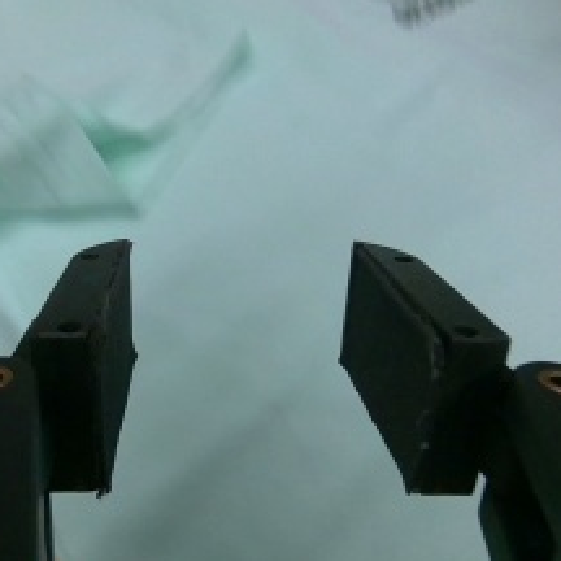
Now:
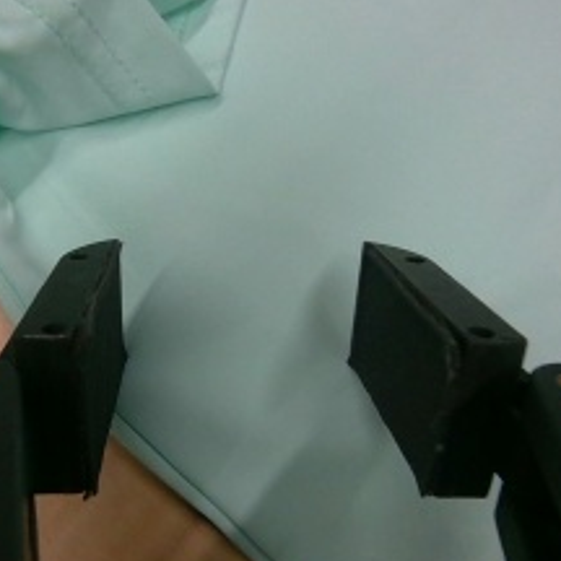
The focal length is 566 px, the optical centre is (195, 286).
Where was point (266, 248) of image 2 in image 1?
out of view
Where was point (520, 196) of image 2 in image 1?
out of view
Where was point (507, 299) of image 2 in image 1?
out of view
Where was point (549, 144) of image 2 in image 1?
out of view
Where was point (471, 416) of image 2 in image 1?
on the gripper
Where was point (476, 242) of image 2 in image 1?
out of view
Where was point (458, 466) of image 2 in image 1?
on the gripper
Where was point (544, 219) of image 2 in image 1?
out of view
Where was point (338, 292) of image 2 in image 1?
out of view
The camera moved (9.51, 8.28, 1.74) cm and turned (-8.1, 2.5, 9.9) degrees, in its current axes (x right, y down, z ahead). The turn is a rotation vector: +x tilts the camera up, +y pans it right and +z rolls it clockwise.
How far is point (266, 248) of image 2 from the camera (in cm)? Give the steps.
In image 1: out of view, so can't triangulate
Depth ≈ 11.0 cm
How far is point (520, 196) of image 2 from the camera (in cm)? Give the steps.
In image 1: out of view, so can't triangulate
Depth ≈ 12.0 cm
